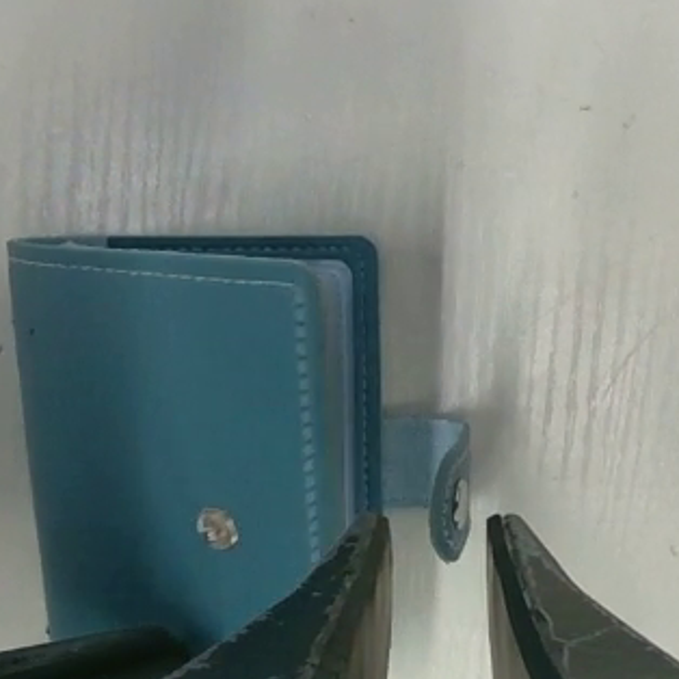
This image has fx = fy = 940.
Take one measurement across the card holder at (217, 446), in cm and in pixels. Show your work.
Real size ≈ 8.8 cm
Edge pixels: (28, 451), (448, 417)
Apparent size = √((448 − 28)² + (451 − 417)²) = 421 px
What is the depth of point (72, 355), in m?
0.179
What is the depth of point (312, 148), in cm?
19.6
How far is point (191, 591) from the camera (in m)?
0.179
